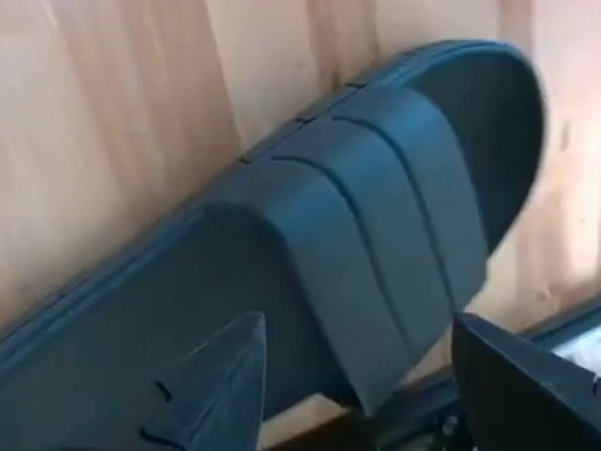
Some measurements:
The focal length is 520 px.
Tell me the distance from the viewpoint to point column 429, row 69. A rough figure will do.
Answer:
7 inches
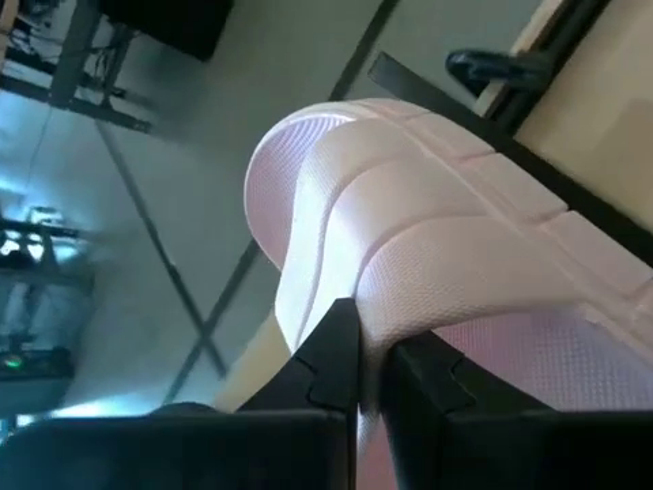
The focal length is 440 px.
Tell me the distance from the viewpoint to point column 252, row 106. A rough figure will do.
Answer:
81 inches
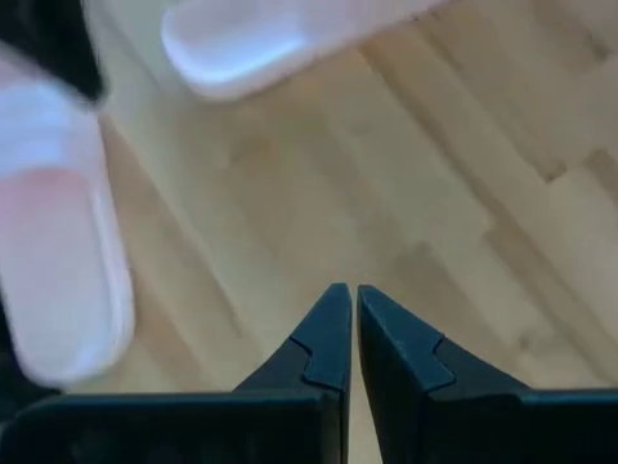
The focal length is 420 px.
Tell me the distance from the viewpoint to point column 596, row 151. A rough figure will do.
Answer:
11 inches
